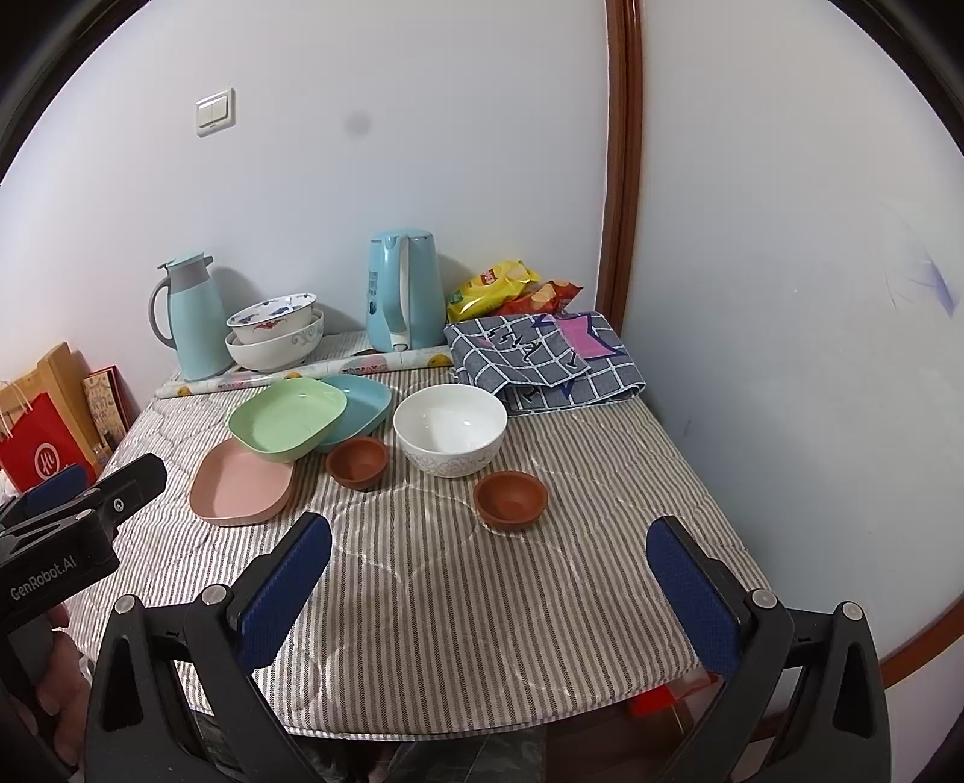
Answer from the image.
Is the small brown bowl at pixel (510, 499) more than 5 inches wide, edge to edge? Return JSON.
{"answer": false}
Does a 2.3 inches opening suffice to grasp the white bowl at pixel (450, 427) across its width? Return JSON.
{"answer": false}
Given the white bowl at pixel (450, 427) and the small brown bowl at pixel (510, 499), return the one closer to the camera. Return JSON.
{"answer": "small brown bowl"}
